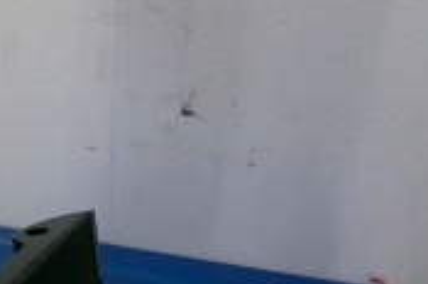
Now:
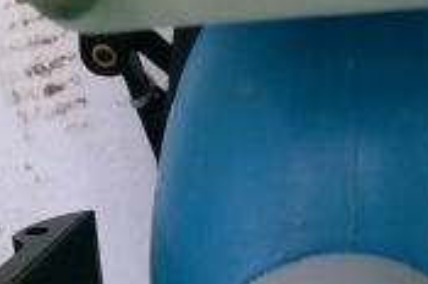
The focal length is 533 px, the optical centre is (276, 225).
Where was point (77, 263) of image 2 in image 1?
on the gripper
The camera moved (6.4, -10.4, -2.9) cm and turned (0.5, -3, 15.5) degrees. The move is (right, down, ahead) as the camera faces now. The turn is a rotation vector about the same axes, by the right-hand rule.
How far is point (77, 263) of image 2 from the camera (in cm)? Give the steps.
Same point in image 1: it moves with the camera, so can't triangulate
Estimated depth: about 9.7 cm
